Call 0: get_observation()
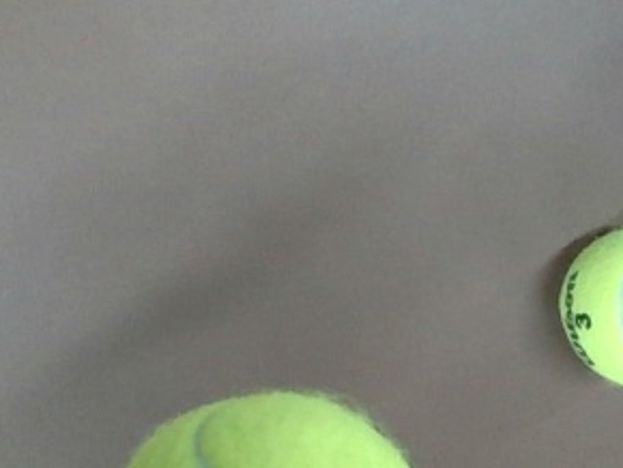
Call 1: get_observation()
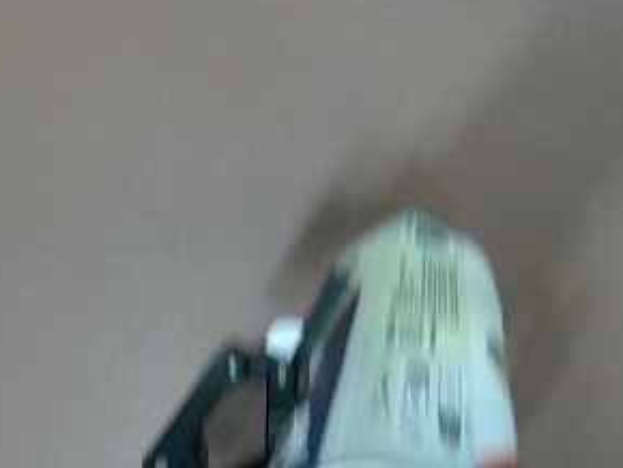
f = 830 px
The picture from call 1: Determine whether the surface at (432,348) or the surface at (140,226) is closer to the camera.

The surface at (432,348).

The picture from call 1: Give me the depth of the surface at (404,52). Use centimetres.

37 centimetres.

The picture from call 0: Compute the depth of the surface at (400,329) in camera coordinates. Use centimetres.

39 centimetres.

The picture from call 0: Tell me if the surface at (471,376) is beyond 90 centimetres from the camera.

No.

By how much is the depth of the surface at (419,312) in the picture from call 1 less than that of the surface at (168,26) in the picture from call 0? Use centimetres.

9 centimetres.

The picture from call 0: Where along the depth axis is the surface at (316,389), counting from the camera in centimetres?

40 centimetres.

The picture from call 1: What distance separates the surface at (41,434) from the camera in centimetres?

47 centimetres.

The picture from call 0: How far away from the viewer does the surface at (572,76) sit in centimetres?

36 centimetres.

